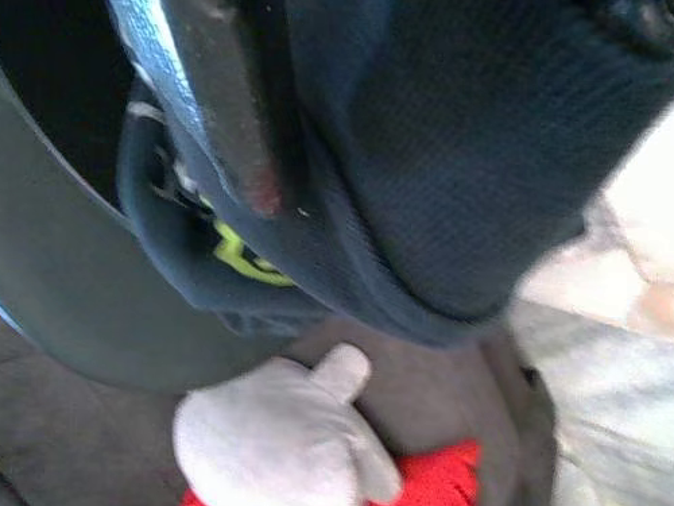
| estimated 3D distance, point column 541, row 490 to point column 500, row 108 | 103 centimeters |
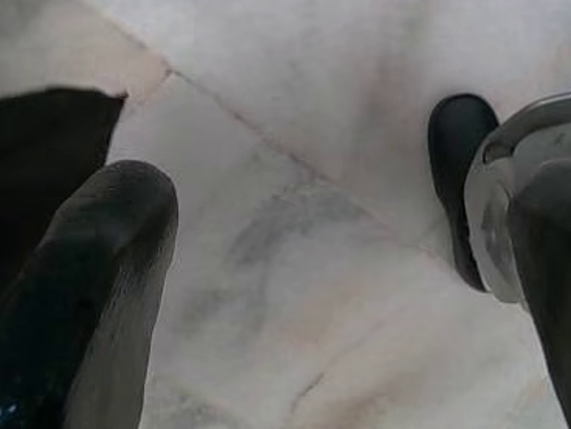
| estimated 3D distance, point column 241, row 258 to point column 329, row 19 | 25 centimeters |
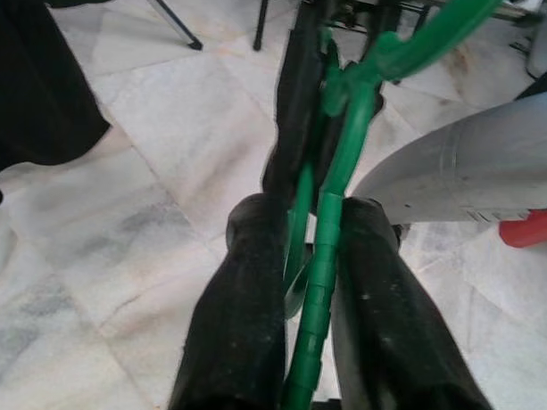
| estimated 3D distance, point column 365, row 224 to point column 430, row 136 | 26 centimeters |
